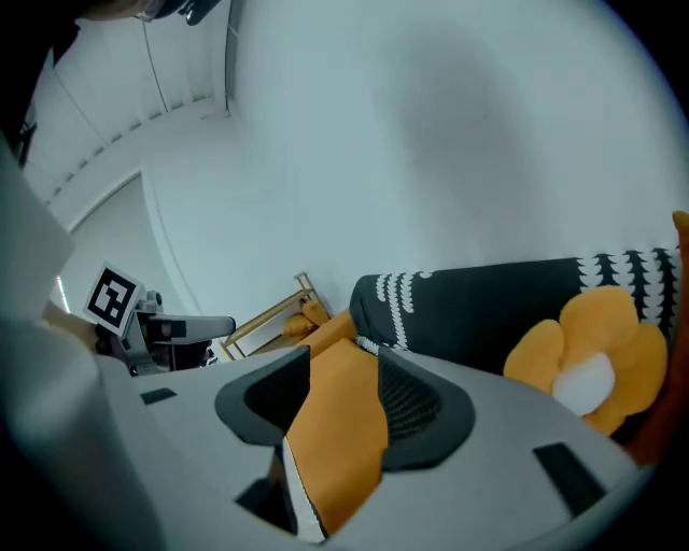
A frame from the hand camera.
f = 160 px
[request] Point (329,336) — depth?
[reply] 69.0 cm.
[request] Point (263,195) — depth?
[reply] 120.2 cm.
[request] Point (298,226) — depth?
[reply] 107.0 cm.
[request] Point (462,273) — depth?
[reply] 34.8 cm.
